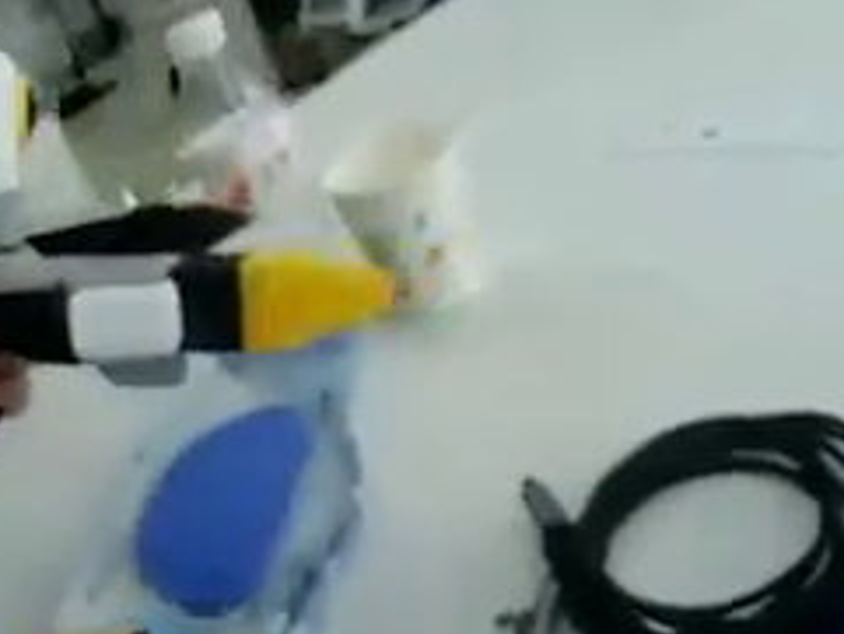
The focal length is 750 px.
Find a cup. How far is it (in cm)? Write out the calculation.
Location: (393, 190)
Edge pixels: (361, 245), (464, 194)
Span in the image = √((464 - 361)² + (245 - 194)²) = 115 px
Physical span ≈ 5.5 cm
Depth = focal length · physical span / span in the image = 750 · 5.5 / 115 = 35.9 cm
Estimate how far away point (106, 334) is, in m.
0.185
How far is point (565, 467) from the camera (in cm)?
27.2
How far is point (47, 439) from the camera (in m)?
0.384
